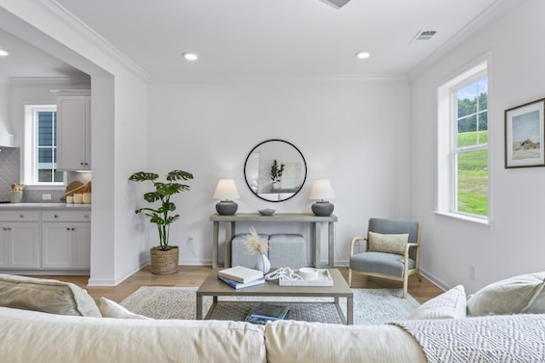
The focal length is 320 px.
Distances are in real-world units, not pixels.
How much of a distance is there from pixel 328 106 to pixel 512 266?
2.85m

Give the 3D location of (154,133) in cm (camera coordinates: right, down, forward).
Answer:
(-168, -69, 457)

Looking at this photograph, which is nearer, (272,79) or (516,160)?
(516,160)

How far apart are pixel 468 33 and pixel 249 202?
10.4 ft

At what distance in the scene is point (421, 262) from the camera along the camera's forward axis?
13.7 ft

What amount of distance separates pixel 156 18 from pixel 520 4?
9.63 ft

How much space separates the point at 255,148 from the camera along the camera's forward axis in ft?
14.8

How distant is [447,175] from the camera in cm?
367

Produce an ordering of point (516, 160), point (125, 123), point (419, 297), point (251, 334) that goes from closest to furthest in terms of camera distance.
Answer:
point (251, 334) → point (516, 160) → point (419, 297) → point (125, 123)

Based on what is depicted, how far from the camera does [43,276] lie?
4.06 meters

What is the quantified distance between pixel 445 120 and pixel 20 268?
545 cm

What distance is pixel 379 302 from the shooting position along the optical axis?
3135 mm

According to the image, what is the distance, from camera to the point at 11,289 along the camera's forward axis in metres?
1.13

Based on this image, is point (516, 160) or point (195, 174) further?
point (195, 174)

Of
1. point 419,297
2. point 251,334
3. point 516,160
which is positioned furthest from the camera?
point 419,297

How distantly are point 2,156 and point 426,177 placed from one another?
5828 mm

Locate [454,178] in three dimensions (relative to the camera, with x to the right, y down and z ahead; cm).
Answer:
(207, -3, 361)

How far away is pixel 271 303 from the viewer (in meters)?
2.74

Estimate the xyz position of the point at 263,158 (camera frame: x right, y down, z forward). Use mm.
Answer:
(-124, -328, 4523)

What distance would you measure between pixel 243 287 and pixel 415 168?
120 inches

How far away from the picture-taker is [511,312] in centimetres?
116

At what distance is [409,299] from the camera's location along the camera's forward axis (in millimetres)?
3208

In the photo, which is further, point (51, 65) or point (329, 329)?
point (51, 65)
